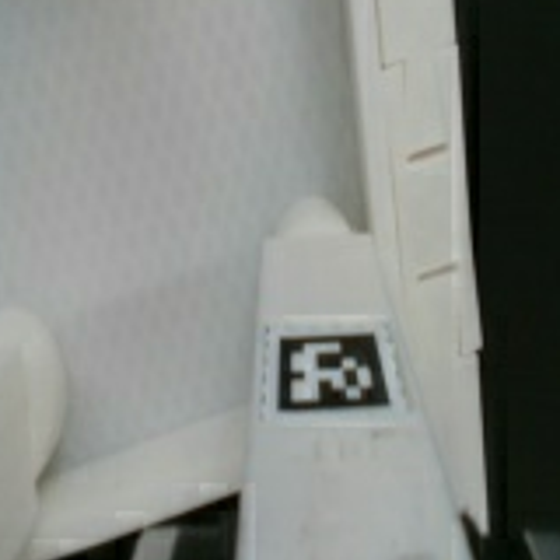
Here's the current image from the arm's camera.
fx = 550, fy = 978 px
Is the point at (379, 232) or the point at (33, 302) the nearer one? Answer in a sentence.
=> That's the point at (379, 232).
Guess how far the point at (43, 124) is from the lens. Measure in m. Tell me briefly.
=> Looks like 0.185 m.
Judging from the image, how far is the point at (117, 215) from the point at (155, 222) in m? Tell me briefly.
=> Around 0.013 m, point to point.
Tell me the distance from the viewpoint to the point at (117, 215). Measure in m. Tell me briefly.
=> Depth: 0.187 m.
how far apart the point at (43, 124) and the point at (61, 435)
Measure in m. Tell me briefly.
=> roughly 0.059 m
